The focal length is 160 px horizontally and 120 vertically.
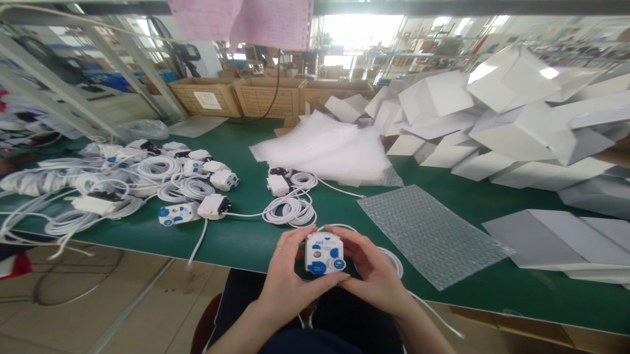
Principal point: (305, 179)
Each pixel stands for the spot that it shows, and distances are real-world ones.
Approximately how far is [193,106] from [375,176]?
978 millimetres

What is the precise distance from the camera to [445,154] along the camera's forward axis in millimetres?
478

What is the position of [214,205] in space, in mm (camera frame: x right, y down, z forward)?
(-201, 75, 344)

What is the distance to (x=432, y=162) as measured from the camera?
20.24 inches

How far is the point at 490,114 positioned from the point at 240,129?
42.16 inches

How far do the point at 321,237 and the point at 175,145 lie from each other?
618mm

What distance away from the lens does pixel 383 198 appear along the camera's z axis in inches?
16.34

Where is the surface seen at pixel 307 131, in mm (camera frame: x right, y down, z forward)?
(6, -198, 486)

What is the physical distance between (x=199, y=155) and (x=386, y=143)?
24.28 inches

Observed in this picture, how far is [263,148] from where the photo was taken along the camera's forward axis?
47.3 cm

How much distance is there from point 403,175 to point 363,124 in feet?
1.024

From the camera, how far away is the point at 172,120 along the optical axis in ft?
2.753

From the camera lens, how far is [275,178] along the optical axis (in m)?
0.411

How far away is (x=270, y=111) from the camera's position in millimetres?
809

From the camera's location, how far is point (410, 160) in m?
0.591

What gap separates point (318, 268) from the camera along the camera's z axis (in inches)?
8.28

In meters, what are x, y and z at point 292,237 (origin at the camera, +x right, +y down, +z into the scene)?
(-0.018, 0.110, 0.222)
